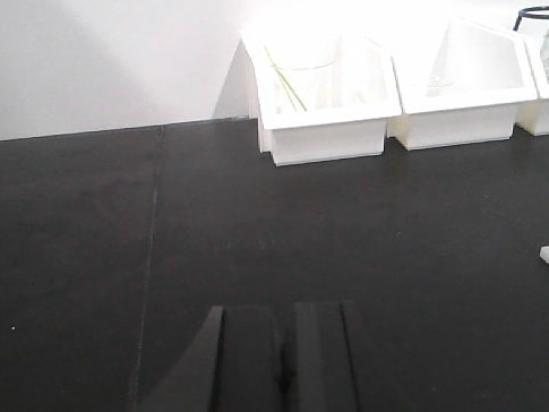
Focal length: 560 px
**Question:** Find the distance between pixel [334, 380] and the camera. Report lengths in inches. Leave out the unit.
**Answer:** 3.5

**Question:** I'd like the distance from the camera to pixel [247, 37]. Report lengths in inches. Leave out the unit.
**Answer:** 30.5

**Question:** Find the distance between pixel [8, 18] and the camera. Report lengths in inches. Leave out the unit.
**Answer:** 29.3

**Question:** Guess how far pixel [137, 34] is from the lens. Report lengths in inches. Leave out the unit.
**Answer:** 30.5

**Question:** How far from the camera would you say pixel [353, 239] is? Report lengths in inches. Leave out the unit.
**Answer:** 19.5

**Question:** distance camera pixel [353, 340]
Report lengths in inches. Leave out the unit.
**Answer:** 3.9

